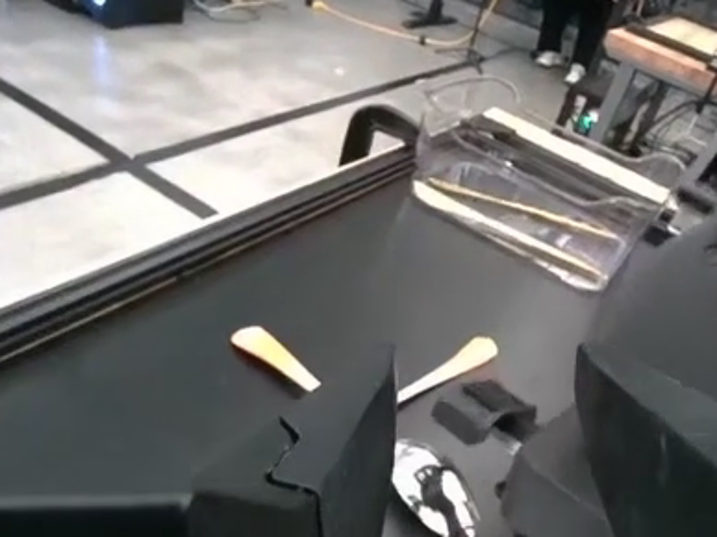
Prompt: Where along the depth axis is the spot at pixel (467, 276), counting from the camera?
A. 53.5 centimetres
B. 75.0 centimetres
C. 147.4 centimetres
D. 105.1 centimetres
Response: A

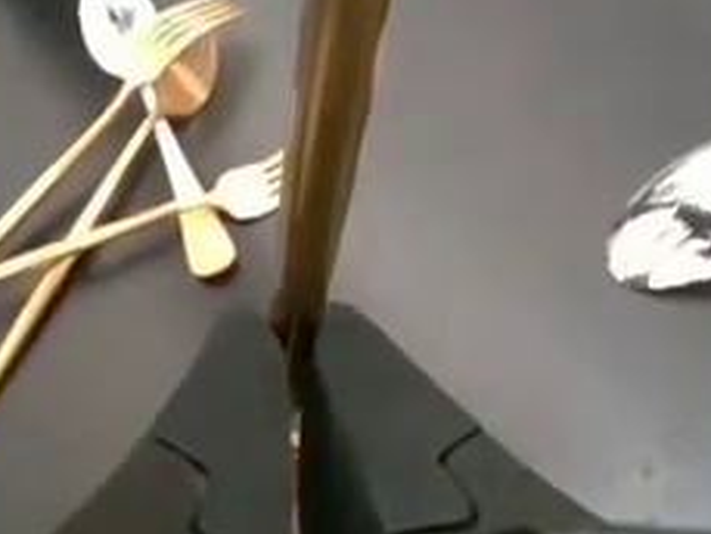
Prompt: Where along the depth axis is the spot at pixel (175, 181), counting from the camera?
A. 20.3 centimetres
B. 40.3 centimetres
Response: B

